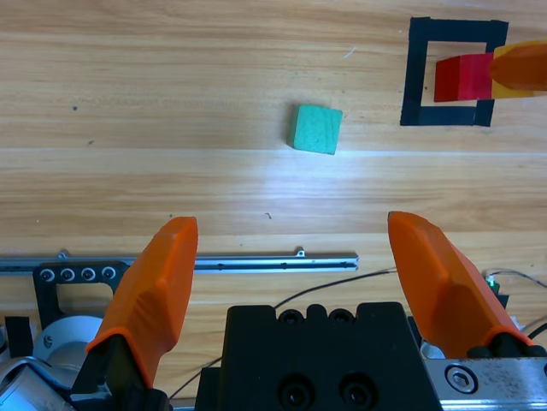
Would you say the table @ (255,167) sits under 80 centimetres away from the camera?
Yes.
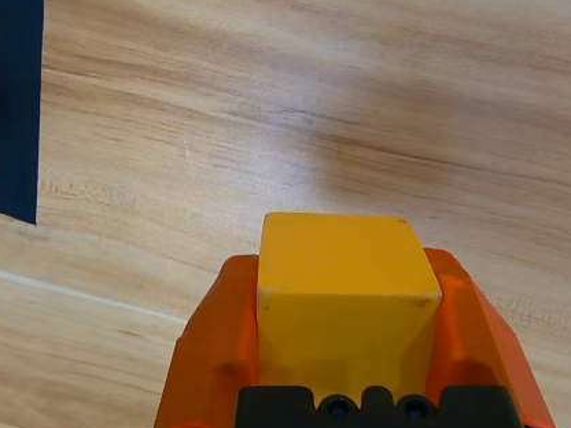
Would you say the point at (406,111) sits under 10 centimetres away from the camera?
No.
